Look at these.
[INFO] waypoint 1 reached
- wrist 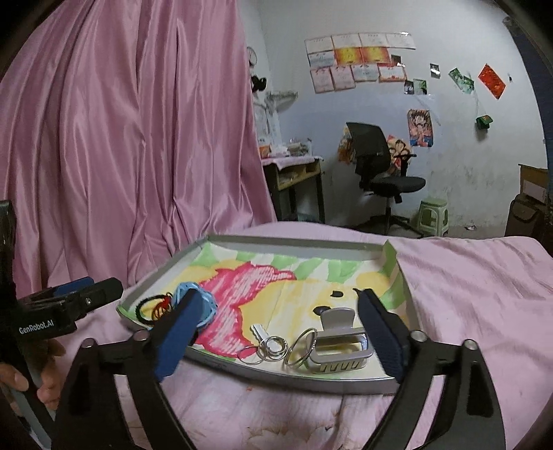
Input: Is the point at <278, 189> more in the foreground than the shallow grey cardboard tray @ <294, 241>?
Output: No
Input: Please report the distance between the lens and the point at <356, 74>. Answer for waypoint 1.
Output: About 1.50 m
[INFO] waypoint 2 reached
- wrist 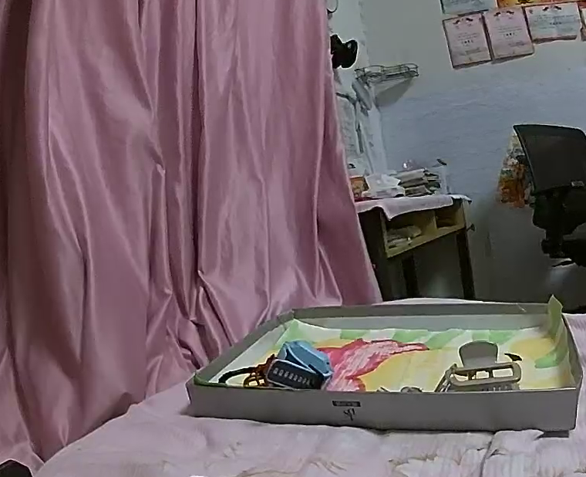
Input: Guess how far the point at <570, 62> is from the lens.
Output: About 1.86 m
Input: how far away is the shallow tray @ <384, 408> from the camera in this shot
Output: About 0.34 m
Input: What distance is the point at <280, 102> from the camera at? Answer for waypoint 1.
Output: About 1.88 m
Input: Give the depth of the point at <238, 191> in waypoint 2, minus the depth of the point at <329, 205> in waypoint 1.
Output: -0.85 m
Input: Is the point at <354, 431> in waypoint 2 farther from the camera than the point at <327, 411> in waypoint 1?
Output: Yes
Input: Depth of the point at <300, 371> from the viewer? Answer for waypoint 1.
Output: About 0.16 m
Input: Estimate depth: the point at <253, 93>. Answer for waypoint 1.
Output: About 1.49 m
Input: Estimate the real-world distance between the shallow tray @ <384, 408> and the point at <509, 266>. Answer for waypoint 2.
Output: About 2.01 m
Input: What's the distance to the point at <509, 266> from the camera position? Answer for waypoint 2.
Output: About 2.11 m
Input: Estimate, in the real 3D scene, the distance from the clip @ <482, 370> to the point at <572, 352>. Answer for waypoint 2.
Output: About 0.09 m
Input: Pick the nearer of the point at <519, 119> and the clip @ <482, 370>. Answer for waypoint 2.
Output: The clip @ <482, 370>
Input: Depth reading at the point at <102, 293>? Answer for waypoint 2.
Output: About 0.63 m
